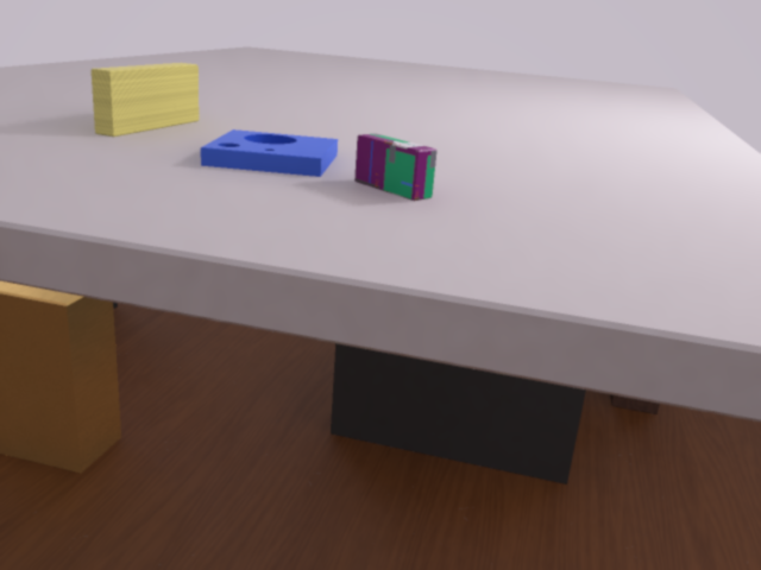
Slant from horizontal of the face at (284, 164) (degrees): 90 degrees
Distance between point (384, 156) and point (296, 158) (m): 0.061 m
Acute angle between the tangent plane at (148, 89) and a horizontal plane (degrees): 90 degrees
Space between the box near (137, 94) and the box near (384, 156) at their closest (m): 0.196 m
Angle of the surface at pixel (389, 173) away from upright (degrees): 0 degrees
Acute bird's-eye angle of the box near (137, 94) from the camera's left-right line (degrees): 68 degrees
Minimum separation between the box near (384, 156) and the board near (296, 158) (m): 0.022 m
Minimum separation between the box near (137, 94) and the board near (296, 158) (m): 0.078 m
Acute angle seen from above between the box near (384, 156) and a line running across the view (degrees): 47 degrees
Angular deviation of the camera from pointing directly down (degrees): 69 degrees
